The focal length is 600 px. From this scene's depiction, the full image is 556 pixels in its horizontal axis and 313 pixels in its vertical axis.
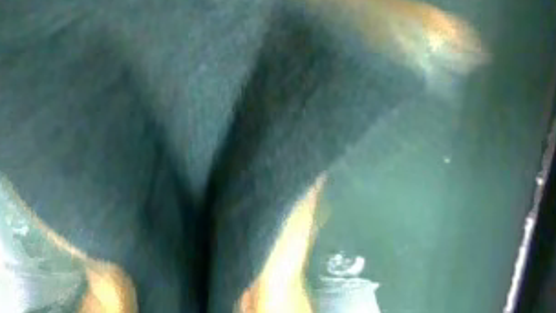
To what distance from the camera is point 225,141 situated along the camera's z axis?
0.101 meters

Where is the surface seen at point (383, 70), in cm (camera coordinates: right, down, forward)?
(1.9, -1.6, 11.4)

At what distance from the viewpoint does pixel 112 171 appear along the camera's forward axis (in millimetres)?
103

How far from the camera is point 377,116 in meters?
0.118

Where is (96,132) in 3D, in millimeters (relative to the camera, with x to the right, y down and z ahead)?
(-32, -4, 102)

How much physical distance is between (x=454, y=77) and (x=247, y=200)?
4.8 cm

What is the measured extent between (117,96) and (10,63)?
22 millimetres

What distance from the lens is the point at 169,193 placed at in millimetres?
102

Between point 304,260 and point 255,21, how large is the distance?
0.055m

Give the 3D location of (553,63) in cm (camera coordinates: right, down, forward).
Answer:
(5.2, -1.8, 12.3)

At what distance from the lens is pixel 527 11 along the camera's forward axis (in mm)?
119

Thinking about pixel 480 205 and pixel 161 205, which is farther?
pixel 480 205

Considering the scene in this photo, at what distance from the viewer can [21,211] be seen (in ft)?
0.369

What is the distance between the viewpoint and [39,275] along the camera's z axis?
120 mm

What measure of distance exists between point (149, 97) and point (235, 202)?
23mm

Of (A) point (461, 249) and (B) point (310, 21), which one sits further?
(A) point (461, 249)

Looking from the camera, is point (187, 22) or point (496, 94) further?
point (496, 94)

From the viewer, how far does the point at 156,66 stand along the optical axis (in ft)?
0.323

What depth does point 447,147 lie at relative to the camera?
127 mm
